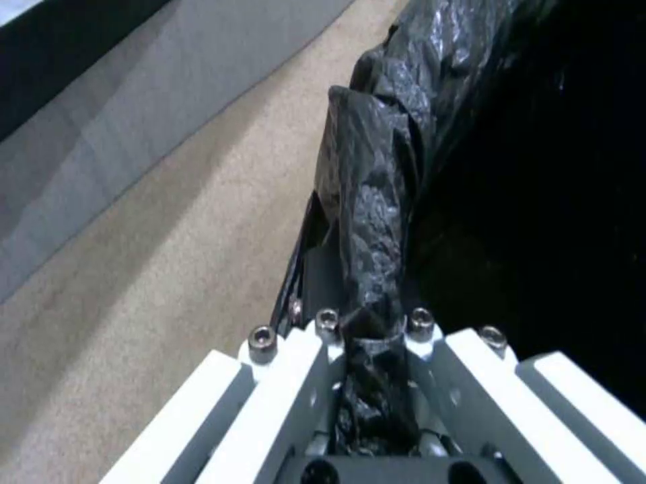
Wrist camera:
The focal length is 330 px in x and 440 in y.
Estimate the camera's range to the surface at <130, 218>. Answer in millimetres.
It's about 492 mm away.
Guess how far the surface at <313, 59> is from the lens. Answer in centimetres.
69 cm or so.
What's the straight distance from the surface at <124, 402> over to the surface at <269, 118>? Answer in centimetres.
40 cm
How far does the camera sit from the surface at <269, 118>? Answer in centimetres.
Its depth is about 60 cm.
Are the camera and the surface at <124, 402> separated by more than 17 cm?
yes
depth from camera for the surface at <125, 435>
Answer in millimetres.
372 mm, roughly.
